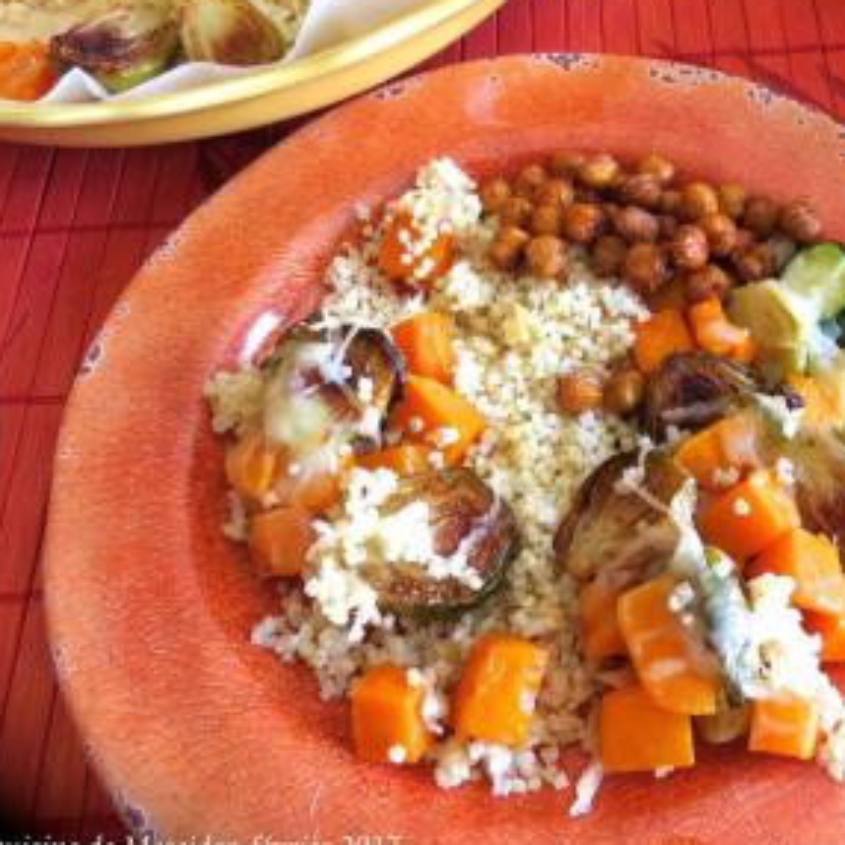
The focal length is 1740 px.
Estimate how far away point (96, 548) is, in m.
0.432
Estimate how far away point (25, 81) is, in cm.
51.9
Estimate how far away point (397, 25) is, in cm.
49.7
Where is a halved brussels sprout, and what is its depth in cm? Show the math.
Location: (450, 536)
Edges: (415, 613), (483, 480)
Size in pixels = sqrt((483 - 415)^2 + (613 - 480)^2) = 149 px
Actual size ≈ 3.7 cm
Distance from the camera = focal length * actual size / size in pixels = 1740 * 3.7 / 149 = 43.2 cm
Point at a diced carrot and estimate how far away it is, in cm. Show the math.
Location: (666, 648)
Edges: (639, 586), (698, 713)
Size in pixels = sqrt((698 - 639)^2 + (713 - 586)^2) = 140 px
Actual size ≈ 3.2 cm
Distance from the camera = focal length * actual size / size in pixels = 1740 * 3.2 / 140 = 39.8 cm
